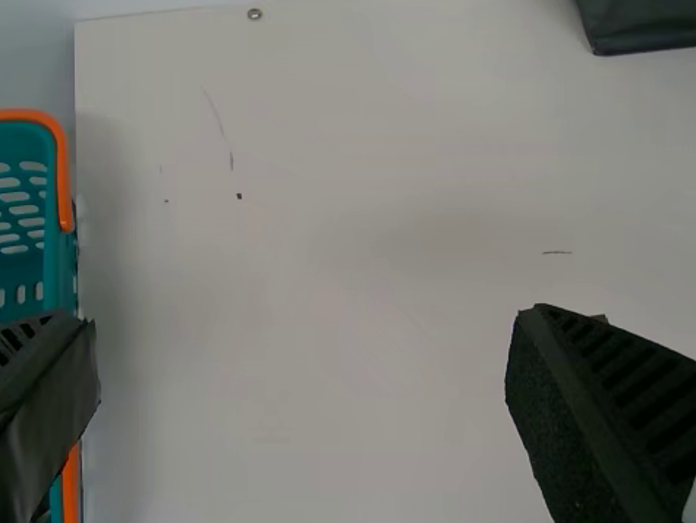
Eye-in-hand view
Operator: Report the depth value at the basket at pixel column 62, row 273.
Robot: 372 millimetres.
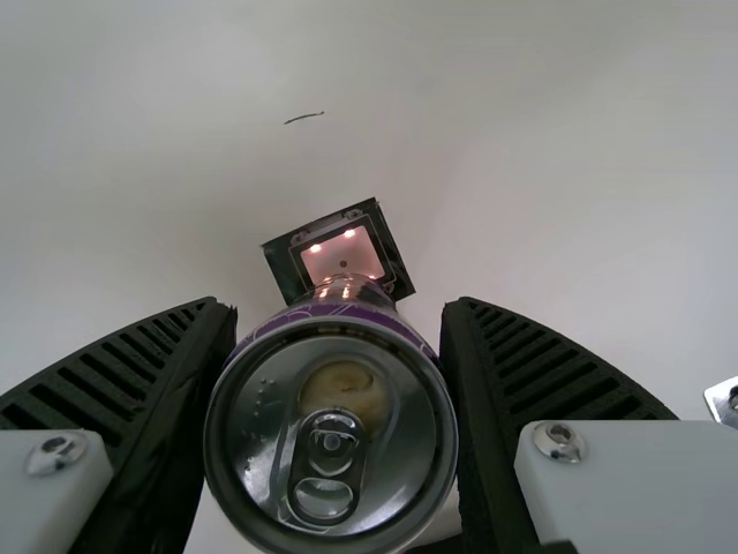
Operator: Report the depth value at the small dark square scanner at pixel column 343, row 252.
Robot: 256 millimetres.
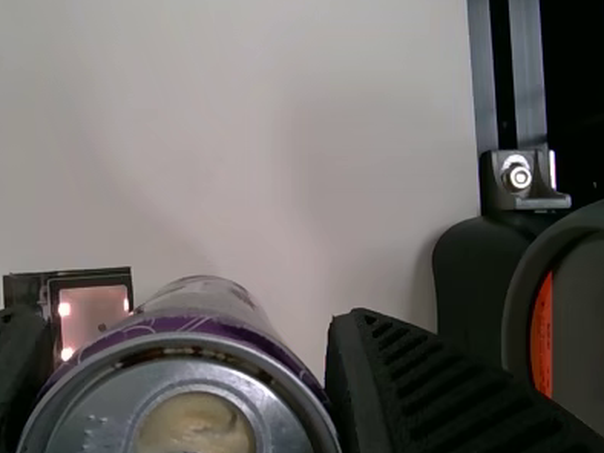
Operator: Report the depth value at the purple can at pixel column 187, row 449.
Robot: 96 millimetres.
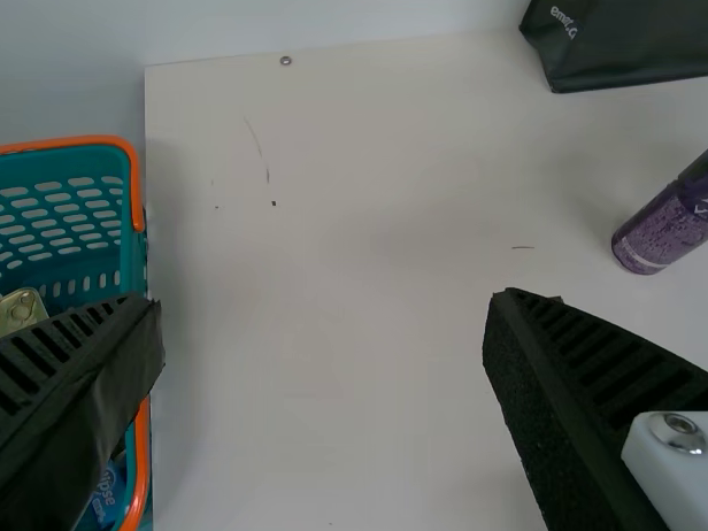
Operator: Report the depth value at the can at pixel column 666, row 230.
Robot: 385 millimetres.
